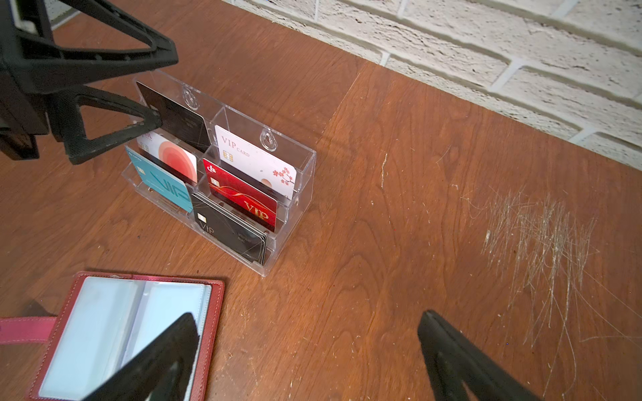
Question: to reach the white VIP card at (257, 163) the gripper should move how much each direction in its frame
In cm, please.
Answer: 4.3 left; 2.0 up; 13.5 forward

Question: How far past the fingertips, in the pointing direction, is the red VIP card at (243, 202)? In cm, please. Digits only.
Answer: 14.3

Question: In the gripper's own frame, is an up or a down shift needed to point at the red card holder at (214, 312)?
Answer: down

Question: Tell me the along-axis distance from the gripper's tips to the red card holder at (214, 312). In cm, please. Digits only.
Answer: 9.3

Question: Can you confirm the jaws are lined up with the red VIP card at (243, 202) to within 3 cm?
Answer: no

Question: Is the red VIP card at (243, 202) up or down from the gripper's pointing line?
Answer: down

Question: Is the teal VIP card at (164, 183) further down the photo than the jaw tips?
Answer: no

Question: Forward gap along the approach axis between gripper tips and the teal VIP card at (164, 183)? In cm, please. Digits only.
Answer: 17.1

